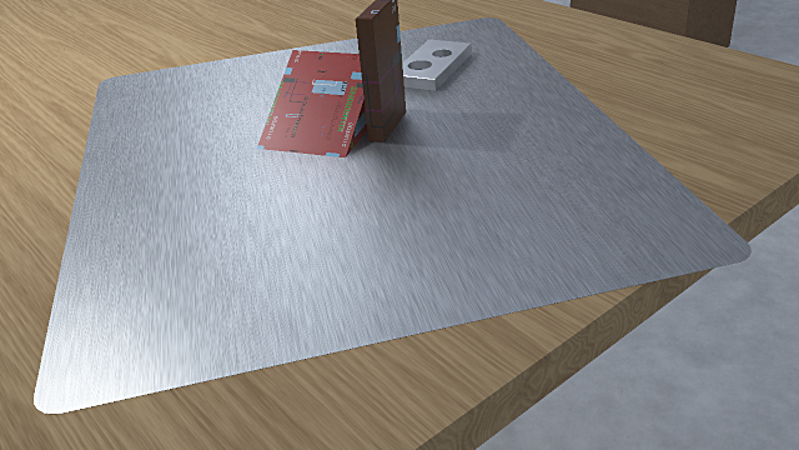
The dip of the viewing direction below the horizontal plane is 34 deg.
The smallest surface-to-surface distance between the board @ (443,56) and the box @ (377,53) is 0.05 m.
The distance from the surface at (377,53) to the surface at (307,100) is 0.09 m.
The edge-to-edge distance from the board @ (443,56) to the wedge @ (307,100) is 0.05 m.
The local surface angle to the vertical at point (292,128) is 59 deg.
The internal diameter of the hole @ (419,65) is 0.02 m.
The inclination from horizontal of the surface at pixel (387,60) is 90 deg.
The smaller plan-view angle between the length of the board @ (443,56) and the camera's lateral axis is 65 deg.
